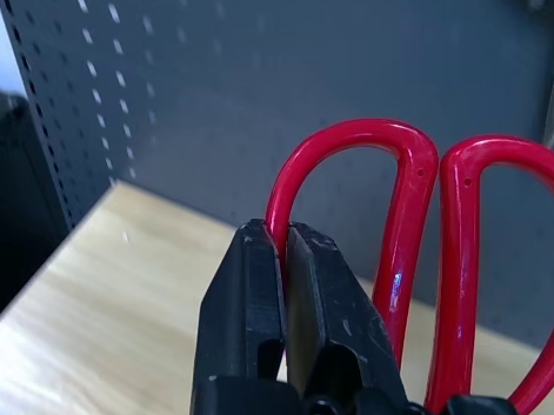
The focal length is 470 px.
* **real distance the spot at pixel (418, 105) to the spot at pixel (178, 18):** 14.9 cm
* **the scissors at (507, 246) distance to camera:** 30.8 cm
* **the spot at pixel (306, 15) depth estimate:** 24.6 cm
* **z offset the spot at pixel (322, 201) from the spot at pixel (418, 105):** 8.0 cm
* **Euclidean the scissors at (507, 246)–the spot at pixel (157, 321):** 25.1 cm
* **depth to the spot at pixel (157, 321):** 34.5 cm
